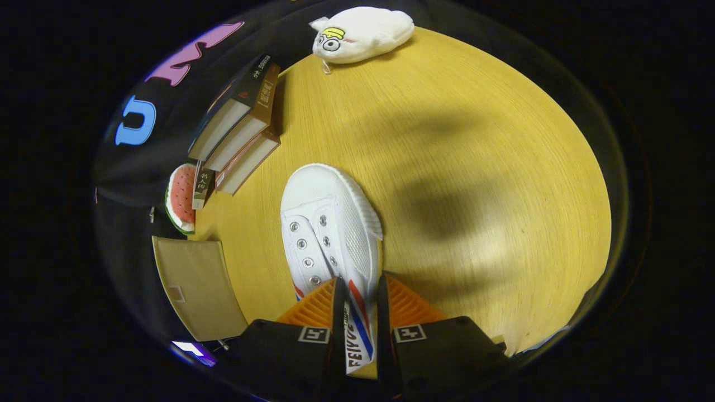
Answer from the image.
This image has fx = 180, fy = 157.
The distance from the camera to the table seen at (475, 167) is 14.1 cm.
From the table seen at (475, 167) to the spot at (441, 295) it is 13.9 cm.
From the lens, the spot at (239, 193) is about 29.6 cm away.
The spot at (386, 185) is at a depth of 17.7 cm.
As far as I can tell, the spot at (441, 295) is 14.3 cm from the camera.
